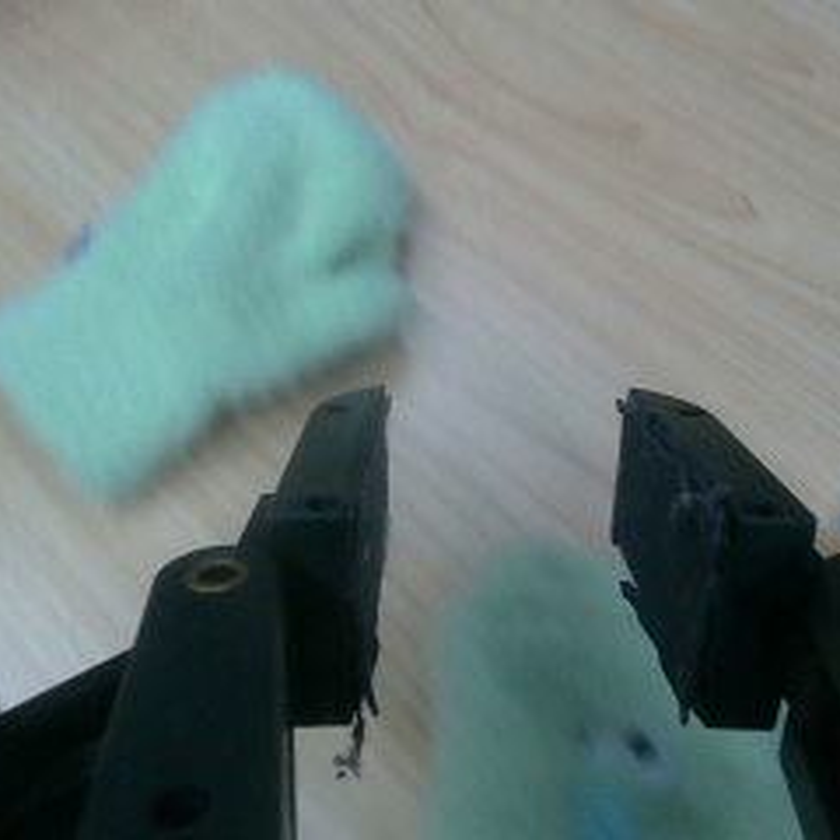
(1) If a spotlight crossed the photo starting at the right edge, would it light the green mitten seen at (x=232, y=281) after or before lighting the centre? Format: JSON
Solution: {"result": "after"}
(2) Which way should I slide the picture under the crop box to centre the green mitten, left or right? Format: JSON
Solution: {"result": "right"}
